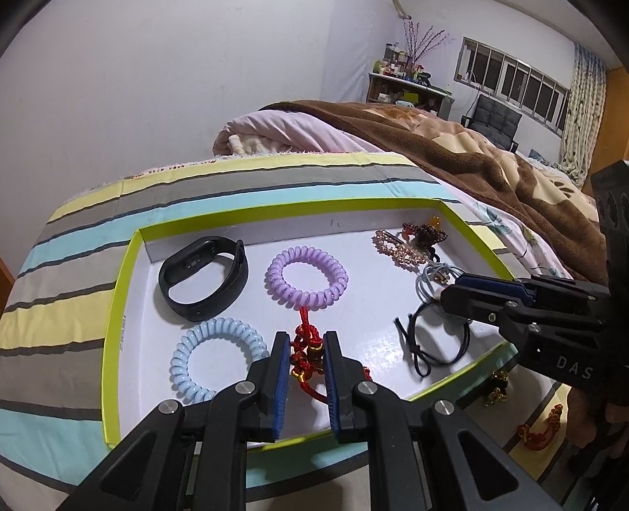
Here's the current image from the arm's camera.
Prompt: Is the spot at pixel x=294, y=86 more remote from the camera than the spot at pixel x=244, y=274? True or false?
Response: true

Prompt: Between the spot at pixel x=316, y=204 and the spot at pixel x=228, y=101, how much farther out is the latter, in centimeters? Roughly is fine. Use a full sentence.
Response: The camera's distance to the spot at pixel x=228, y=101 is greater than its distance to the spot at pixel x=316, y=204 by 89 centimeters.

Prompt: At what distance from the camera does the spot at pixel x=110, y=332 appear, in centimeters? Roughly is fine. Use a full sentence.
Response: The distance between the lens and the spot at pixel x=110, y=332 is 9 centimeters.

Prompt: Let me know the depth of the spot at pixel x=420, y=232. (in centimeters) Roughly is fine. Use a full sentence.
Response: From the viewpoint of this photo, the spot at pixel x=420, y=232 is 21 centimeters away.

Prompt: How far into the scene is the spot at pixel x=190, y=284, counting from the camera, in centimeters? Roughly is fine. Use a full sentence.
Response: The camera sees the spot at pixel x=190, y=284 at a depth of 16 centimeters.

